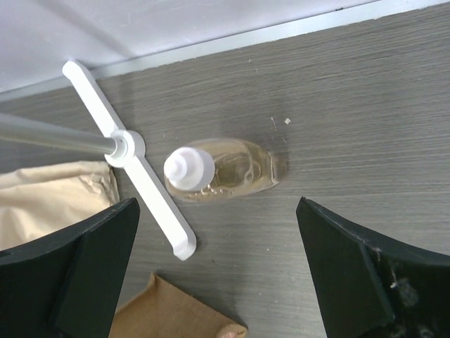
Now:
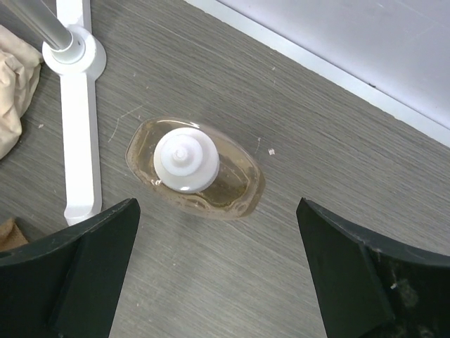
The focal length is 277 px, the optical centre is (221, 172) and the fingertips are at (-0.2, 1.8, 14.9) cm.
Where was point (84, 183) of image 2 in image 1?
[174, 226]
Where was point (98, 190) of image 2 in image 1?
[186, 225]
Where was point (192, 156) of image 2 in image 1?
[180, 164]
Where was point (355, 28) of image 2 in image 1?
out of view
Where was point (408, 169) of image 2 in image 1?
[419, 50]
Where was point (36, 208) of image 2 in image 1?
[159, 261]
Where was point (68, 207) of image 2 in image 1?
[174, 248]
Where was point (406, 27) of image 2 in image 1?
out of view
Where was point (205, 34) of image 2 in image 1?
[190, 75]
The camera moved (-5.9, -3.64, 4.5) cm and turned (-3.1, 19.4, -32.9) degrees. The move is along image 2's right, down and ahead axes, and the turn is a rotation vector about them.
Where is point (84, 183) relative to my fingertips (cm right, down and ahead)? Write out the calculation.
Match in image 1: (174, 226)
Lens distortion: small
Without the rotation = (174, 226) rotated by (3.1, -19.4, 32.9) degrees = (52, 150)
Disparity in y = 150 - 183 = -33 px
Pixels from centre = 150 - 172 = -22 px
Depth = (focal length * move down - pixels from centre * move ahead) / disparity = (277 * (-3.64) - (-22) * 4.5) / (-33) = (-1008.28 - (-99)) / (-33) = -909.28 / (-33) = 27.6 cm
Right of the camera = (x - centre x) * depth / focal length = (84 - 221) * 27.6 / 277 = -13.7 cm
Down from the camera = (y - centre y) * depth / focal length = (183 - 172) * 27.6 / 277 = 1.1 cm
Offset = (right, down, depth) - fingertips = (-13.7, 1.1, 27.6) - (-0.2, 1.8, 14.9) = (-13.5, -0.7, 12.7) cm
Between the fingers? no
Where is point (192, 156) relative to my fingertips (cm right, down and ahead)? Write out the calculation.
Match in image 1: (180, 164)
Lens distortion: small
Without the rotation = (180, 164) rotated by (3.1, -19.4, 32.9) degrees = (97, 96)
Disparity in x = 97 - 192 = -95 px
Pixels from centre = 97 - 221 = -124 px
Depth = (focal length * move right - pixels from centre * move ahead) / disparity = (277 * (-5.9) - (-124) * 4.5) / (-95) = (-1634.3 - (-558)) / (-95) = -1076.3 / (-95) = 11.3 cm
Right of the camera = (x - centre x) * depth / focal length = (192 - 221) * 11.3 / 277 = -1.2 cm
Down from the camera = (y - centre y) * depth / focal length = (156 - 172) * 11.3 / 277 = -0.7 cm
Offset = (right, down, depth) - fingertips = (-1.2, -0.7, 11.3) - (-0.2, 1.8, 14.9) = (-1.0, -2.5, -3.6) cm
Between the fingers? no
